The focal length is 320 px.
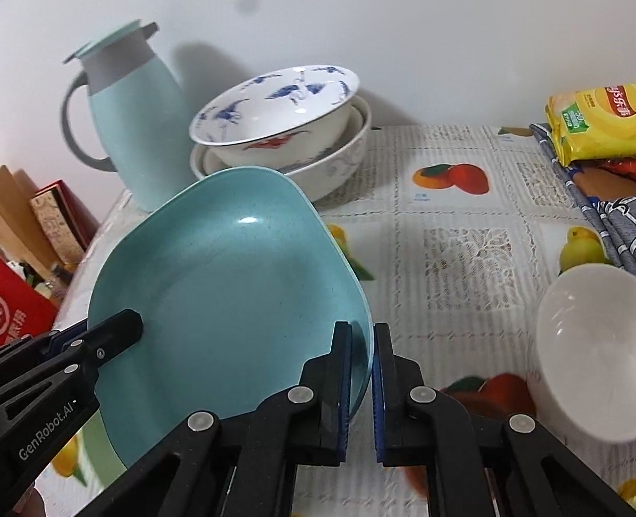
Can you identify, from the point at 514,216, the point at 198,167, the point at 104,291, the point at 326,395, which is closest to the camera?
the point at 326,395

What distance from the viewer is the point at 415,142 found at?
362 millimetres

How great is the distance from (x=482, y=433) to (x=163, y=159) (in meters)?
0.392

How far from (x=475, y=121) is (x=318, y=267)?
0.369 meters

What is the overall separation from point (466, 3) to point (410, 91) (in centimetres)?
14.4

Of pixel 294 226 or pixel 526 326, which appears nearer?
pixel 294 226

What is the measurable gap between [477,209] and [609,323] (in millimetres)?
163

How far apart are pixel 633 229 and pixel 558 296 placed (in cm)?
12.2

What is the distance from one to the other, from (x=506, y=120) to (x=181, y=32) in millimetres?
464

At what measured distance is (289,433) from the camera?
68mm

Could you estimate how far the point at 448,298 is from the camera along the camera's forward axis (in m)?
0.229

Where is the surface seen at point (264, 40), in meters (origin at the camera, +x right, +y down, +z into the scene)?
(-0.077, -0.270, 0.331)

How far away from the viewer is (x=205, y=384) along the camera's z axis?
13.8 cm

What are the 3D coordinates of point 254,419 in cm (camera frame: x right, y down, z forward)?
(-1.7, 3.9, 7.0)

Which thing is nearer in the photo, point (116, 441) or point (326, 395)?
point (326, 395)

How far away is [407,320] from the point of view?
0.227 metres

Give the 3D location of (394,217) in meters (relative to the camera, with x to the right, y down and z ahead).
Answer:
(0.070, -0.038, 0.287)

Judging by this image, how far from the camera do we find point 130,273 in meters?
0.165

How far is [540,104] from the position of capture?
329 mm

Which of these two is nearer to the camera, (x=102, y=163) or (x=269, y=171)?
(x=269, y=171)

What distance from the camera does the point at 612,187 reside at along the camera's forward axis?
0.795 ft

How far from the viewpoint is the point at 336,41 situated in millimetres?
325

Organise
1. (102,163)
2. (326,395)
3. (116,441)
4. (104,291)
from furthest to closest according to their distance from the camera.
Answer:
(102,163) > (104,291) > (116,441) > (326,395)
